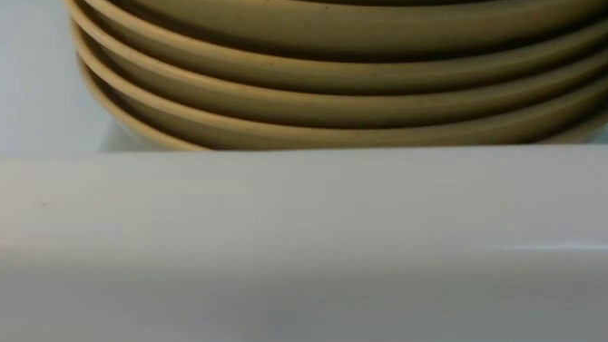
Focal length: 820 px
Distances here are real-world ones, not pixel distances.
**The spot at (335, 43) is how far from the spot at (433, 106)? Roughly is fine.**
3 cm

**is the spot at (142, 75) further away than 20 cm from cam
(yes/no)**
Yes

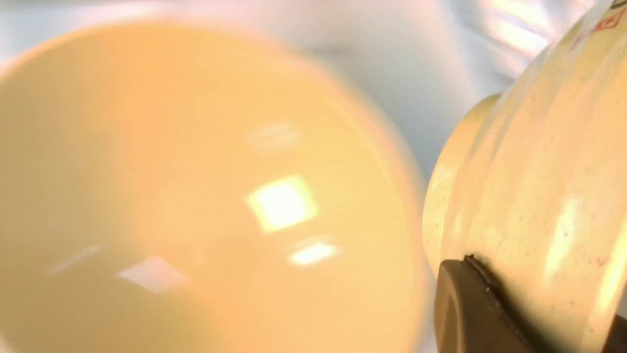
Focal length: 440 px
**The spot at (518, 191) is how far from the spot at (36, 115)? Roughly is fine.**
20 cm

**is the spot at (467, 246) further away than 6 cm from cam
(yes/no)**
Yes

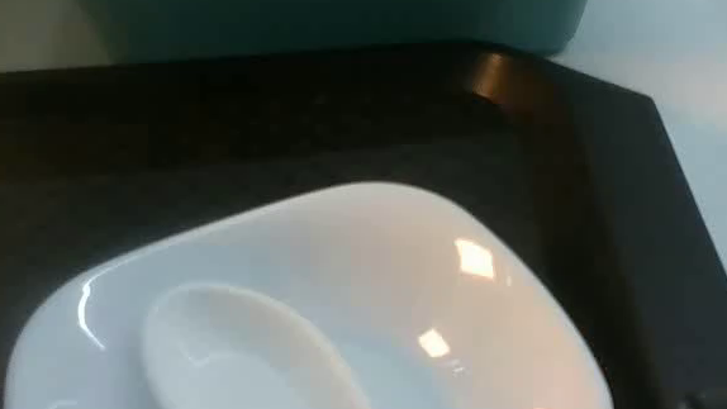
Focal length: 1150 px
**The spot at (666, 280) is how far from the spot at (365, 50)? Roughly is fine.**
17 cm

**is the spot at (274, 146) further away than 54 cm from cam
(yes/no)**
No

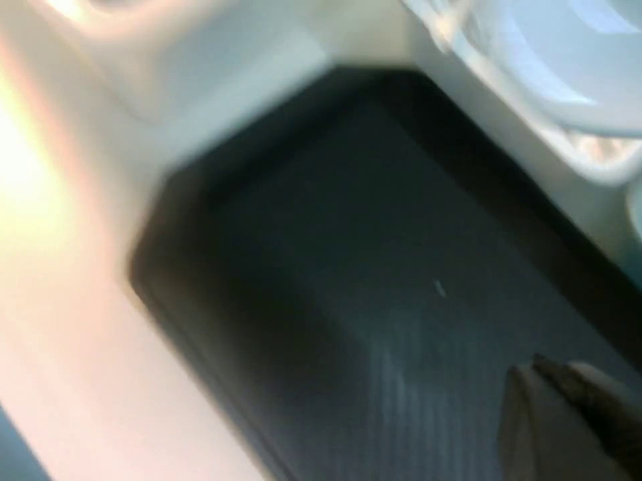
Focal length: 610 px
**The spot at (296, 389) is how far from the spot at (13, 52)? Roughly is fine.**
37 cm

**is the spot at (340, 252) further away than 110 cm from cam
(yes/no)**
No

